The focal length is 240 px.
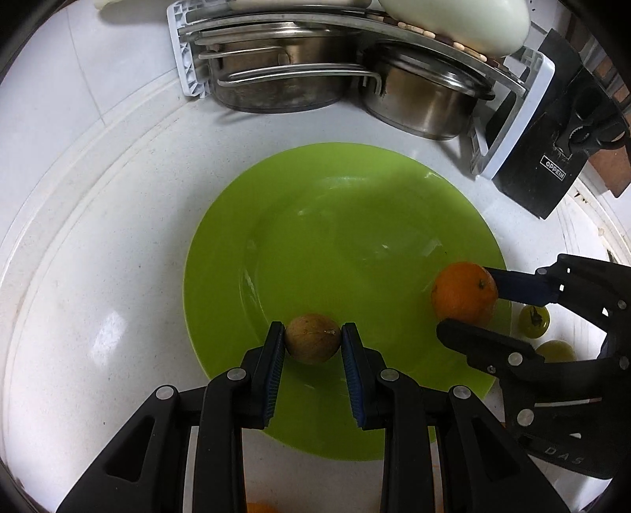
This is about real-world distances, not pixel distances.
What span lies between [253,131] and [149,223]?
142 millimetres

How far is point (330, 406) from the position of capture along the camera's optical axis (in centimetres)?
10.9

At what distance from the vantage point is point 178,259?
0.154 meters

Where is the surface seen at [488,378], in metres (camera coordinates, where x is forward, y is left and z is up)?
(0.107, -0.107, -0.067)

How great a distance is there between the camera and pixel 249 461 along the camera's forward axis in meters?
0.101

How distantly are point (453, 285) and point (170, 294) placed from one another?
0.564 ft

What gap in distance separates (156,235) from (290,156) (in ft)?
0.404

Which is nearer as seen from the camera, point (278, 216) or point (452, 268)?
point (452, 268)

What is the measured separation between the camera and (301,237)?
160mm

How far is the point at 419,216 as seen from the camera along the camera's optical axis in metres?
0.172

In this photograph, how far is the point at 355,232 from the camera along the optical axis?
164 mm

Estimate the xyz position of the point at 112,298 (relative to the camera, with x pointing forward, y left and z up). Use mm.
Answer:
(137, 153, -24)

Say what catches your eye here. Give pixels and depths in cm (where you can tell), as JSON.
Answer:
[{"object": "black box", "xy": [552, 130]}, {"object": "small brown round fruit", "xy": [313, 338], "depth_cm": 10.5}, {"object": "lime-green plate", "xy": [355, 220], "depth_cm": 16.9}, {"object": "orange", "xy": [465, 293], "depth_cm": 10.5}]

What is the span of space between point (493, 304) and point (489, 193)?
0.571ft

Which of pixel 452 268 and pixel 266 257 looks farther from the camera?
pixel 266 257

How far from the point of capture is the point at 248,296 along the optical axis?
136mm

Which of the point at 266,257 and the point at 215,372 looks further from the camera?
the point at 266,257

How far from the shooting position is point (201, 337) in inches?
4.47
